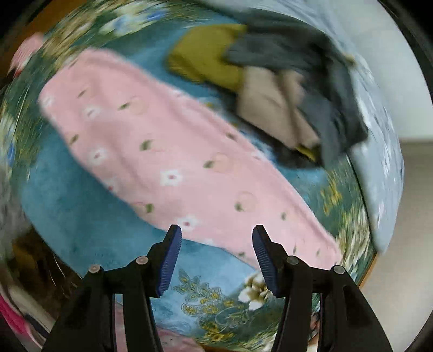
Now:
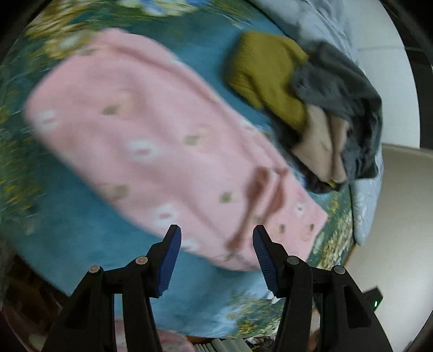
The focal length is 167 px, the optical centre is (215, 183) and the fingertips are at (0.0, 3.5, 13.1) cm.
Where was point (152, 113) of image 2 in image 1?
[101, 93]
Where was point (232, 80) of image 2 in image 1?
[168, 64]
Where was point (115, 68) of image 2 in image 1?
[85, 71]
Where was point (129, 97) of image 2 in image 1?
[90, 86]
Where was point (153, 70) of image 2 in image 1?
[106, 69]
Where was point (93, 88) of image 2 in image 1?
[72, 84]
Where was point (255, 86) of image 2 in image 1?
[188, 63]
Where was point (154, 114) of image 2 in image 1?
[102, 93]
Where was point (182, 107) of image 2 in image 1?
[120, 87]
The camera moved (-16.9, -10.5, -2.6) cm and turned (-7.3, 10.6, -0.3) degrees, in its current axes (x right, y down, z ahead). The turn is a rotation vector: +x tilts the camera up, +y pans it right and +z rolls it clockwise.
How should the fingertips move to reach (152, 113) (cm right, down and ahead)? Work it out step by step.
In image 1: (101, 93)
Lens distortion: too large to triangulate
Depth ~ 18.1 cm
Right of the camera ~ -7.7 cm
Down from the camera ~ -8.6 cm
From the fingertips = (right, down, depth) - fingertips = (-7.7, -8.6, 18.1) - (0.0, 3.5, 13.1) = (-7.7, -12.1, 5.0) cm
Between the fingers? no
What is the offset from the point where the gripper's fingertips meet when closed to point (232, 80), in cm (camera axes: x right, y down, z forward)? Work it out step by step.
In image 1: (168, 64)
Lens distortion: too large to triangulate
Depth ~ 24.1 cm
Right of the camera ~ 2.7 cm
Down from the camera ~ -17.4 cm
From the fingertips = (right, down, depth) - fingertips = (2.7, -17.4, 24.1) - (0.0, 3.5, 13.1) = (2.7, -20.9, 11.0) cm
Between the fingers? no
